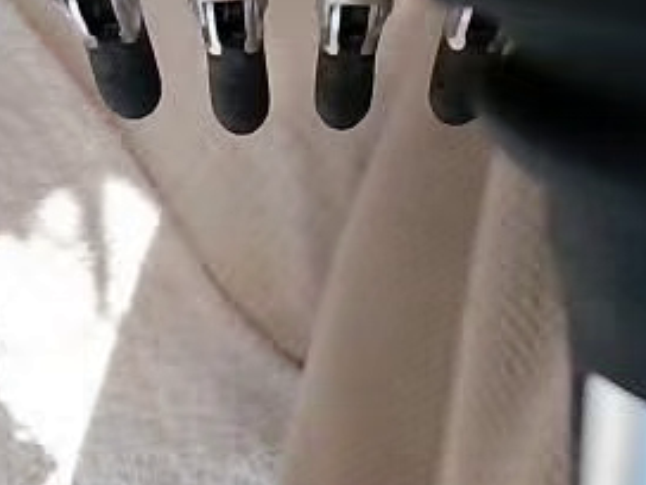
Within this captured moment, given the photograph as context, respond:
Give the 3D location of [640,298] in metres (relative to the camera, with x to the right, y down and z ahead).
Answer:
(0.029, 0.005, 0.073)

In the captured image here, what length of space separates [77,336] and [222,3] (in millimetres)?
221

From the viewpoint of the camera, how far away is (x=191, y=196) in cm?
33.3

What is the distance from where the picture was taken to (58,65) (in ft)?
1.05

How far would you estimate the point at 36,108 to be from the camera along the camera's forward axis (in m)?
0.32

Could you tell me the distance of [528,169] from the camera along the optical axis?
7.4 cm

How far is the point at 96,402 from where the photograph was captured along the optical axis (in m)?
0.35

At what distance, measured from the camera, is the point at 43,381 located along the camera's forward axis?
346mm

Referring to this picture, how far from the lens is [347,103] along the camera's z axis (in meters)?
0.21

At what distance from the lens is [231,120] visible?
0.644 feet

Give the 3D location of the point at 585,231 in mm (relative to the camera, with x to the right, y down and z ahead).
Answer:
(24, -1, 73)

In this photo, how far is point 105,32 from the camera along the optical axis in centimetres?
14.9

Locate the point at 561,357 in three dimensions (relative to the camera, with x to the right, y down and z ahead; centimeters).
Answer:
(4.8, 2.3, 15.3)
